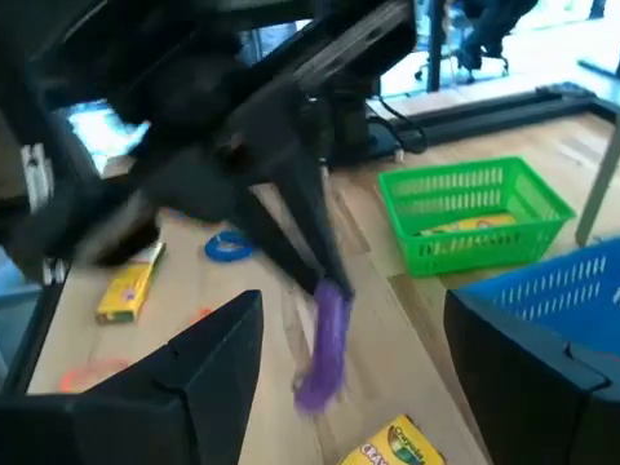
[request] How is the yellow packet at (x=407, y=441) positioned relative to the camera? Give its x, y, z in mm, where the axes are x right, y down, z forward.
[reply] 54, 132, 261
